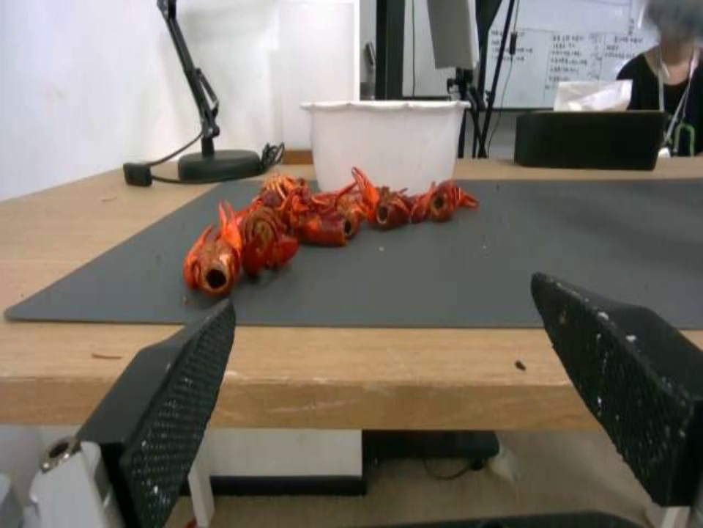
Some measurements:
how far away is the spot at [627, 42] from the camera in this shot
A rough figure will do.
Roughly 90 inches from the viewpoint.

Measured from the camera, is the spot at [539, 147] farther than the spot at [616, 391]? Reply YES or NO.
YES

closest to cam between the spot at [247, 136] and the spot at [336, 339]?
Closer: the spot at [336, 339]

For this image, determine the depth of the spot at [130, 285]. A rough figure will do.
Roughly 10 inches.

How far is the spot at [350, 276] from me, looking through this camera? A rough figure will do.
Depth: 11 inches.

